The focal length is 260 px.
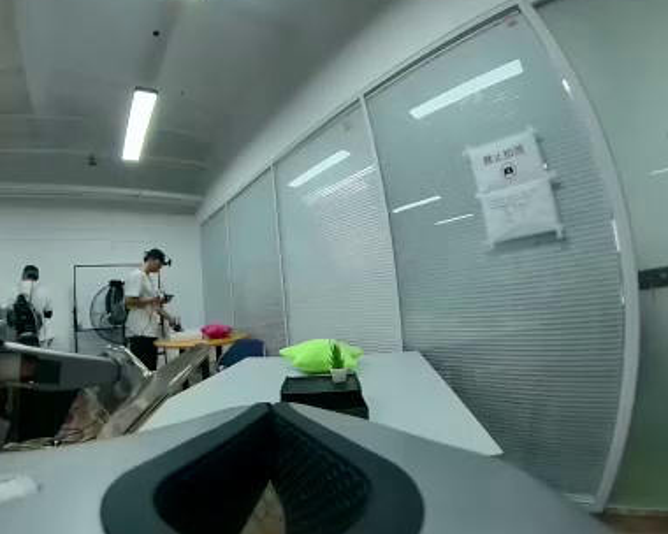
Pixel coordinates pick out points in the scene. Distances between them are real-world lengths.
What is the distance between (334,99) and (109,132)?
2.946 m

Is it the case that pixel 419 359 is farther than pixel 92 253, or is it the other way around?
pixel 92 253

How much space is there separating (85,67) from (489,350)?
3860 millimetres

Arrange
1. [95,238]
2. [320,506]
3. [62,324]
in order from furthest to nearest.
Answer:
[95,238] → [62,324] → [320,506]

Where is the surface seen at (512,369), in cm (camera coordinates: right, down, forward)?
(80.7, 43.8, 106.8)

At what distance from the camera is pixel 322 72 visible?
1.869m

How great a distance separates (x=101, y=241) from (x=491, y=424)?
4.490 meters

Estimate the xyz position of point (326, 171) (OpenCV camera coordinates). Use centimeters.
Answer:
(-4.4, -69.7, 189.2)

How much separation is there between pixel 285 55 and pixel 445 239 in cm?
230.3

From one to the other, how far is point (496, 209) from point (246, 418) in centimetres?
133.6

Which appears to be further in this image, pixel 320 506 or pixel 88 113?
pixel 88 113

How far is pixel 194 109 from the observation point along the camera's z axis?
104.99 inches

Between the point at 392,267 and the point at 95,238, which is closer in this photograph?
the point at 392,267

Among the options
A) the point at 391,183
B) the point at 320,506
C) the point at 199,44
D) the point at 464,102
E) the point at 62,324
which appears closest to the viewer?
the point at 320,506

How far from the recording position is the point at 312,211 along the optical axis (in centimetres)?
200.1

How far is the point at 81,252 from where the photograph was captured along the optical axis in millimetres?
2631

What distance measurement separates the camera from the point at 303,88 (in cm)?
203.4

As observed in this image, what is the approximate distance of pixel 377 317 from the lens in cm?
159.2

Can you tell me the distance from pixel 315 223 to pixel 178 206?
293.6 centimetres

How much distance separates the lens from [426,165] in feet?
4.486

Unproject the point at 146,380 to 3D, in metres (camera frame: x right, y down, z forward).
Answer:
(-0.171, 0.107, 0.195)

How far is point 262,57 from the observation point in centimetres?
222.6

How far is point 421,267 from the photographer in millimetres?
1407
